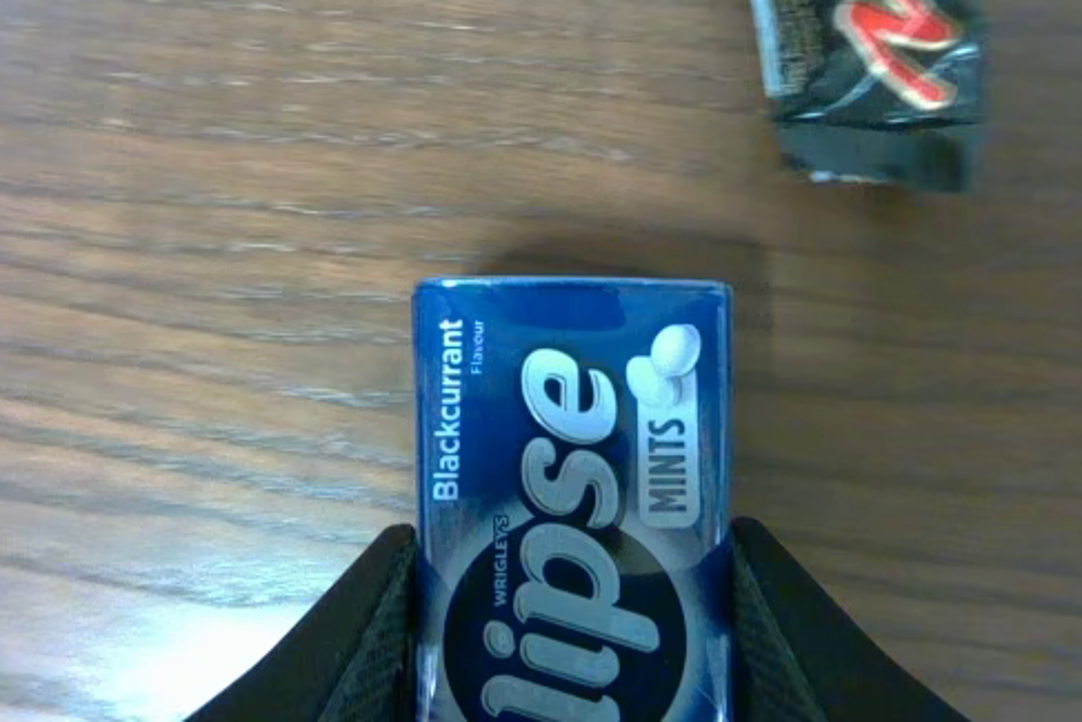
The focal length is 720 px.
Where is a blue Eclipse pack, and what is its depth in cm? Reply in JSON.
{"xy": [569, 365], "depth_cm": 7.9}
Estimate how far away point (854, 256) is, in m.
0.109
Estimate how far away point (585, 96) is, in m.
0.115
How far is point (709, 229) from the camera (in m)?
0.111
